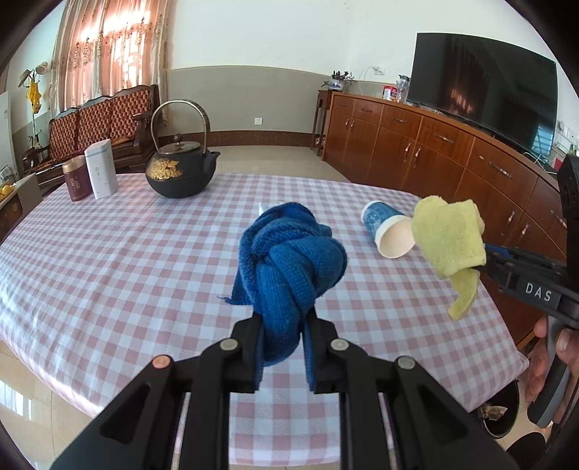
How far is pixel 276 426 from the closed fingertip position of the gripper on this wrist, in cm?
10.9

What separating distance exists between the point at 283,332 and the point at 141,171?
2.090m

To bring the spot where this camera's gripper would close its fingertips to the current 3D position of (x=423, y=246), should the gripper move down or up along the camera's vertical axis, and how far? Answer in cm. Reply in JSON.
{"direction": "up", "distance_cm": 3.5}

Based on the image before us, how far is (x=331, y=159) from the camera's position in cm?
205.7

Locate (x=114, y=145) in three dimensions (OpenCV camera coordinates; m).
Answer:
(-1.498, -0.896, 1.388)

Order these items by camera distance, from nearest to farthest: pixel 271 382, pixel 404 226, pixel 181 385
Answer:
1. pixel 181 385
2. pixel 271 382
3. pixel 404 226

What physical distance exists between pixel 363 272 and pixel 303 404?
190mm

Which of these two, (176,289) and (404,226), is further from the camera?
(404,226)

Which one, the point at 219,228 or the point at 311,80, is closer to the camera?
the point at 219,228

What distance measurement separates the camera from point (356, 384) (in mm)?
54

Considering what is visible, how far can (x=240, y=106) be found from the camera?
6.856 ft

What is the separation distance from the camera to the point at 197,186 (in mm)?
391

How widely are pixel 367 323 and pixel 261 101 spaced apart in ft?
8.431

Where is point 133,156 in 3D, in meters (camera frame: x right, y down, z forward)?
(-1.290, -0.782, 1.482)

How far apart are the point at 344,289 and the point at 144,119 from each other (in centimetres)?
217.2

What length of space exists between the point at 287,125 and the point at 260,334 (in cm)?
272.0

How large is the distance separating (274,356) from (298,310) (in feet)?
0.082

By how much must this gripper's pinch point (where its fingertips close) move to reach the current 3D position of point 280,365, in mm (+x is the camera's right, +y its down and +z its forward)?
(-1, 72, 49)

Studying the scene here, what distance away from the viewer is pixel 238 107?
2.086 m

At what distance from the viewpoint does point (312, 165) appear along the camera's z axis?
6.706ft

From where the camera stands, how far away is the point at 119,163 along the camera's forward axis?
1.452 meters

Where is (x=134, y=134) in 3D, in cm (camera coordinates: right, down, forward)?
(-137.6, -104.0, 151.8)

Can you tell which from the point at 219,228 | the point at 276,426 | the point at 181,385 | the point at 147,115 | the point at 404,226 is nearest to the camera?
the point at 181,385

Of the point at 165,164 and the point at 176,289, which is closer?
the point at 176,289

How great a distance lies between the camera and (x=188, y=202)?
38.8cm

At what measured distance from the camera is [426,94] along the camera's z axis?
1.048 meters

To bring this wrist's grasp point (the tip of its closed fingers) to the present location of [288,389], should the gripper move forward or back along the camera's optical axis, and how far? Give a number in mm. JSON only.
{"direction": "forward", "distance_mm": 31}
